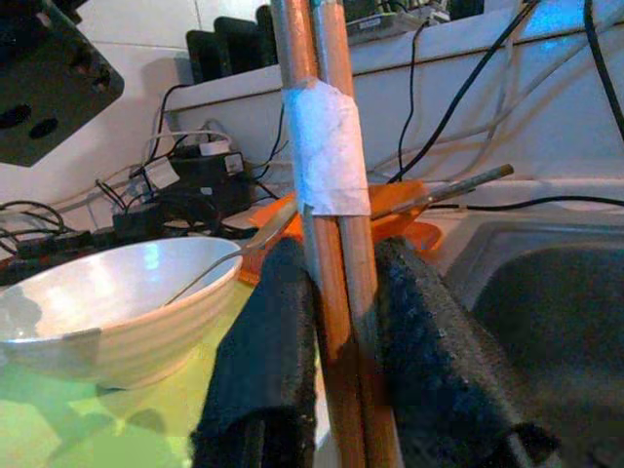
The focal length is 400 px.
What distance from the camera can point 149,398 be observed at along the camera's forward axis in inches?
8.24

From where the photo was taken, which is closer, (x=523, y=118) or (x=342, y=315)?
(x=342, y=315)

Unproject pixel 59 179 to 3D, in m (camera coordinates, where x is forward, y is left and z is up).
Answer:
(0.616, 0.403, 0.080)

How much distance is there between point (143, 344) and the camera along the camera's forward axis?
0.636 ft

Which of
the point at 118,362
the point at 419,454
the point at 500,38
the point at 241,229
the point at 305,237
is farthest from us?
the point at 241,229

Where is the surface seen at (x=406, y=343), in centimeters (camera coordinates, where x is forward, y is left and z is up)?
(6.8, -1.6, -2.0)

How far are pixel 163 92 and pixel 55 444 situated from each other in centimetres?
68.7

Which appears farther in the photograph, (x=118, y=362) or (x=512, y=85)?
(x=512, y=85)

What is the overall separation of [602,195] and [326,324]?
45.5 centimetres

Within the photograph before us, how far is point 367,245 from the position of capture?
8.2 centimetres

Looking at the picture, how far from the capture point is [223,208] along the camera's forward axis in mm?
630

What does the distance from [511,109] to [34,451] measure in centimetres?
50.2

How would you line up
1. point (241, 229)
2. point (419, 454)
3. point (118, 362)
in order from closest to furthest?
point (419, 454) → point (118, 362) → point (241, 229)

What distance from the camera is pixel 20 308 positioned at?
0.811 feet

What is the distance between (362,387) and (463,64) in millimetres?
463

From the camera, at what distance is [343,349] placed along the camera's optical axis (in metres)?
0.081

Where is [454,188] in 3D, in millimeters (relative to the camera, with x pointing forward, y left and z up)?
(318, -117, 34)

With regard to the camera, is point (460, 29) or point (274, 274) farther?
point (460, 29)

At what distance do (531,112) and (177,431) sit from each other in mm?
455

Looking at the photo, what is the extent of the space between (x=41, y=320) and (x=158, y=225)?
0.235 metres

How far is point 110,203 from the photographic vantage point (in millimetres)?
673

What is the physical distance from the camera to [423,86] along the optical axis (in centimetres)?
48.4

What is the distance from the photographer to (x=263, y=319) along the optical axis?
68 millimetres
